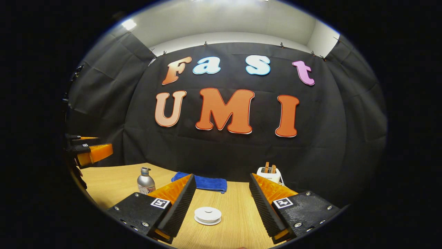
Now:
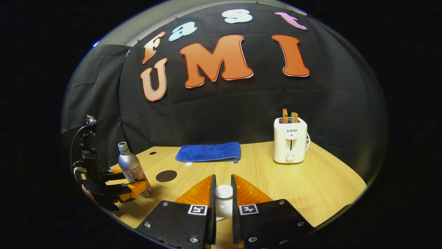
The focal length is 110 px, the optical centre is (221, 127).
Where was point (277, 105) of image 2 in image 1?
[262, 157]
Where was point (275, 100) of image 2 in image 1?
[262, 153]
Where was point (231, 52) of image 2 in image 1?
[240, 108]
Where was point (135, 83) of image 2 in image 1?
[148, 99]
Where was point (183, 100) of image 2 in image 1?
[189, 135]
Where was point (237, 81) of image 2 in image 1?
[237, 135]
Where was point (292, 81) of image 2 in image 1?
[280, 140]
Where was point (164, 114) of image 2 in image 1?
[168, 141]
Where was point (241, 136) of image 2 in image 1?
[229, 175]
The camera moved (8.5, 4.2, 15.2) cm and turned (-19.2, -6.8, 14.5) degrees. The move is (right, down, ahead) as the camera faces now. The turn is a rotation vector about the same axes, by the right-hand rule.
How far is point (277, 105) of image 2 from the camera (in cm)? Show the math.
Same point in image 1: (262, 157)
Lens distortion: too large to triangulate
Estimated depth ≈ 50.6 cm
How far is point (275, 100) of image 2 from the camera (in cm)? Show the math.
Same point in image 1: (262, 153)
Lens distortion: too large to triangulate
Estimated depth ≈ 49.7 cm
